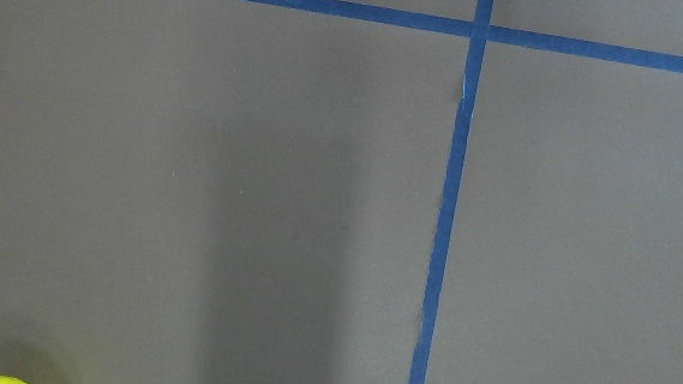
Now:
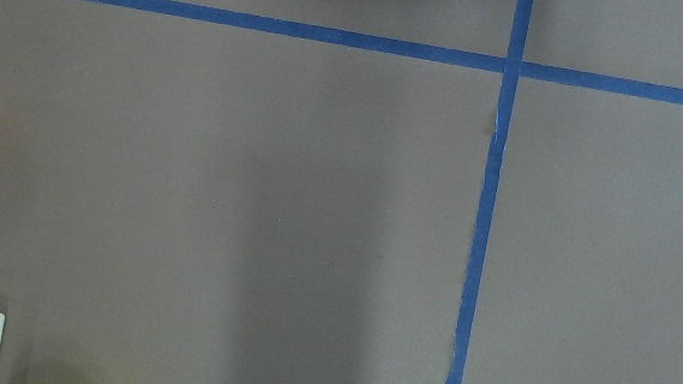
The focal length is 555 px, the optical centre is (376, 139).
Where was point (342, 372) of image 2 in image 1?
[309, 345]
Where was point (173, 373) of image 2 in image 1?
[136, 350]
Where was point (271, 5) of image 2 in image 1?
out of view
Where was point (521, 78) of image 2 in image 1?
[489, 42]
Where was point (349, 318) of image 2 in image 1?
[315, 291]
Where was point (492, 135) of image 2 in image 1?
[459, 101]
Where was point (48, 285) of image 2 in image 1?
[4, 263]
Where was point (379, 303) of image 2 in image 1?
[346, 275]
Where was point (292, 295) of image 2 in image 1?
[256, 269]
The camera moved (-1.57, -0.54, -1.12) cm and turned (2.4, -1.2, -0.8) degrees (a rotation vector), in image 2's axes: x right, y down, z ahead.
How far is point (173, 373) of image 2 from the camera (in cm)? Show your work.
In image 1: (136, 350)
Lens distortion: small
Without the rotation = (136, 350) rotated by (-2.4, 1.2, 0.8) degrees = (143, 372)
Shift in x = 143 - 173 = -30 px
Pixels from centre = 143 - 376 = -233 px
Depth = (focal length * move right - pixels from centre * move ahead) / shift = (555 * (-1.57) - (-233) * (-1.12)) / (-30) = (-871.35 - 260.96) / (-30) = -1132.31 / (-30) = 37.7 cm
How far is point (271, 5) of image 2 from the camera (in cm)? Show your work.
In image 1: out of view, so can't triangulate
Depth: about 37.8 cm
